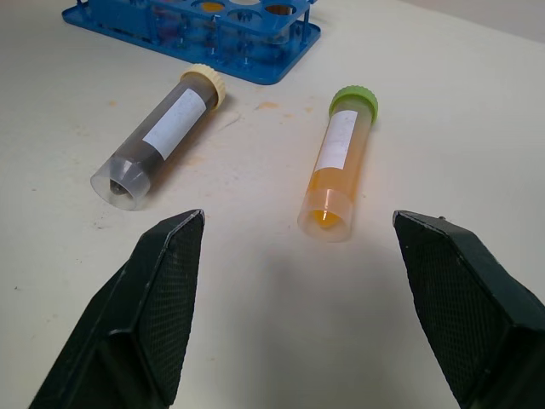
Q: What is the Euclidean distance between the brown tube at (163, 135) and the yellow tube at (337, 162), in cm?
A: About 11.1 cm.
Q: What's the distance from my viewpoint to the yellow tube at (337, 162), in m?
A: About 0.206 m.
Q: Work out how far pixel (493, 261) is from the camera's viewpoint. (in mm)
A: About 68 mm.
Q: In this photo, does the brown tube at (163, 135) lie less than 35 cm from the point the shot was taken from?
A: Yep.
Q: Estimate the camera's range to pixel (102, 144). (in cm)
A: About 23.7 cm.
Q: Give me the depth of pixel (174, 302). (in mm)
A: About 73 mm.
